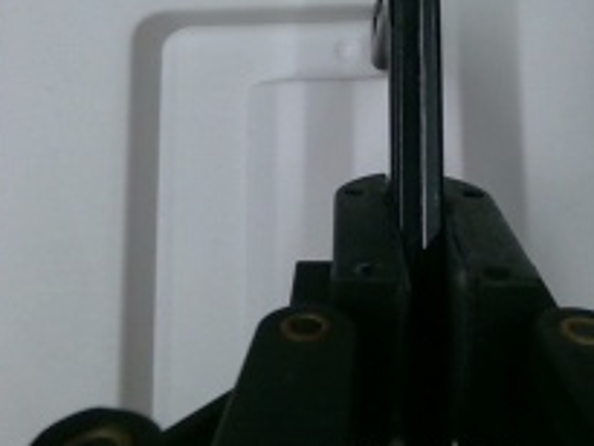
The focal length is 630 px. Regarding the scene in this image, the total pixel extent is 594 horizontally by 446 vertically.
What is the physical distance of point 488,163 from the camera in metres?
0.14

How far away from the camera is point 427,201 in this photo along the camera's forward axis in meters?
0.09

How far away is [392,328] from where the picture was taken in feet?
0.25

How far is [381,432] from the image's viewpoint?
7.8 centimetres

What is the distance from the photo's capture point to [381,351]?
7.7cm

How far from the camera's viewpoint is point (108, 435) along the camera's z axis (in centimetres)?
6.1

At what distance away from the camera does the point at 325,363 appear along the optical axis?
0.216 feet

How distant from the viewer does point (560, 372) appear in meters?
0.06

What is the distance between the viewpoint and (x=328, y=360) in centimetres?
6.6
